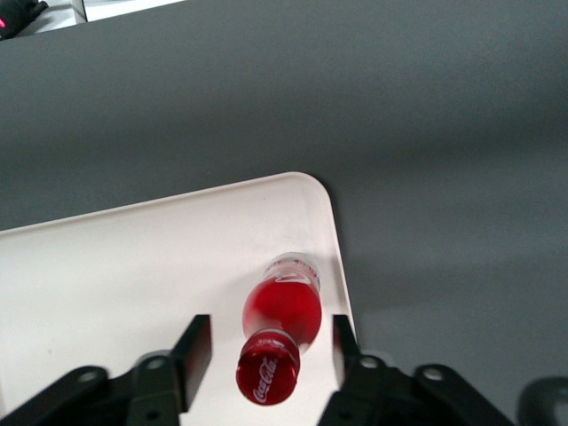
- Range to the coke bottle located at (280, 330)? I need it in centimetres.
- 16.5 centimetres.
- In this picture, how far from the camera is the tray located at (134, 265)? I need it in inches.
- I'd say 13.3 inches.
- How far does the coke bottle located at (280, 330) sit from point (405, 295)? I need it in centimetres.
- My estimate is 19.9 centimetres.
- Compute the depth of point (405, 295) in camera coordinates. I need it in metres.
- It's 0.326 metres away.
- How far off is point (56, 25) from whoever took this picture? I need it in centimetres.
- It's roughly 34.5 centimetres from the lens.
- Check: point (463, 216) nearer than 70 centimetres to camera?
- yes
